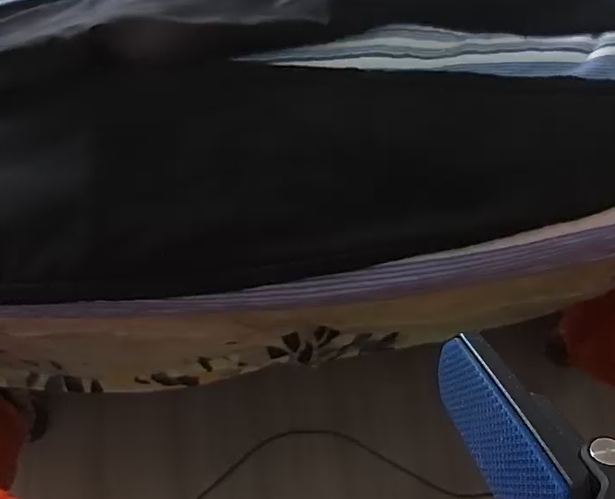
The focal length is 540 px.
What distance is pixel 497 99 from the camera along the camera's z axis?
475 mm

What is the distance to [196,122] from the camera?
0.420 metres

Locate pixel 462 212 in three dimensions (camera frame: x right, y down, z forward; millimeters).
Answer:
(122, -26, 410)

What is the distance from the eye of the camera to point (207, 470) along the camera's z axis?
737 millimetres

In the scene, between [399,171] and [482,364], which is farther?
[399,171]

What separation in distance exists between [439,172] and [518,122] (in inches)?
4.31

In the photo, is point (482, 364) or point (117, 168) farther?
point (117, 168)

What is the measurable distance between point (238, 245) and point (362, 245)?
89 mm

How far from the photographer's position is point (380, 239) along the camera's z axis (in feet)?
1.287

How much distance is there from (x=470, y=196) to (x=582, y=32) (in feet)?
1.077

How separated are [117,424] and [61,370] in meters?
0.325

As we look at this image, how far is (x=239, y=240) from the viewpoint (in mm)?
375

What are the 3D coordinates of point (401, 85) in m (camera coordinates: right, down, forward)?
(0.089, -0.146, 0.471)

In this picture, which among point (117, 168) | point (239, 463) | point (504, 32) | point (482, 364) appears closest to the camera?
point (482, 364)

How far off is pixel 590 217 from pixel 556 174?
0.160 ft

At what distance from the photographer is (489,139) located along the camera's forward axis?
17.62 inches

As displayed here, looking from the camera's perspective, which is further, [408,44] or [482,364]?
[408,44]

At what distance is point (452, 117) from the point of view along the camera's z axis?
1.499ft

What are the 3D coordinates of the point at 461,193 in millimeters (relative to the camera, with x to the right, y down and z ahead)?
(124, -42, 419)

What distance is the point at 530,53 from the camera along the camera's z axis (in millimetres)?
520

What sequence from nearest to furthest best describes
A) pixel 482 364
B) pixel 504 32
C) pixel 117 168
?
pixel 482 364
pixel 117 168
pixel 504 32

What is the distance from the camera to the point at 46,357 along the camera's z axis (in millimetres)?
439

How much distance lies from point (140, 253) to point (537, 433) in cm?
30.6
